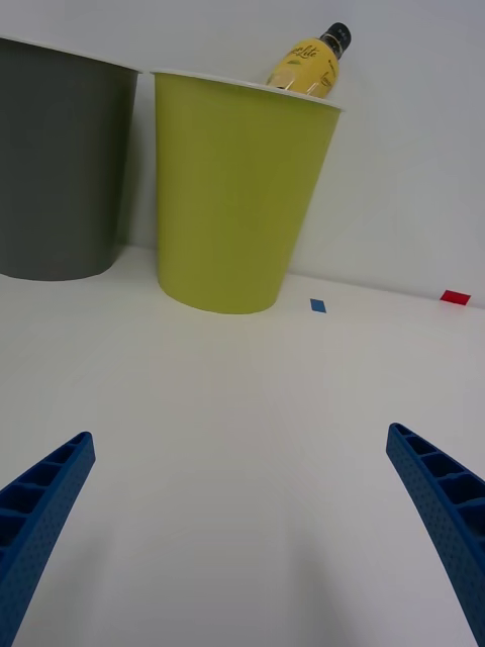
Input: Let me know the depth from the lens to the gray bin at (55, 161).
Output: 38.8cm
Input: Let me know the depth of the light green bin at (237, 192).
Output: 38.5cm
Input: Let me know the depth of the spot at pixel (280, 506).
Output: 24.5cm
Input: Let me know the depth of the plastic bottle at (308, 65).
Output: 42.3cm
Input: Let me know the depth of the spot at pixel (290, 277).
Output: 59.9cm
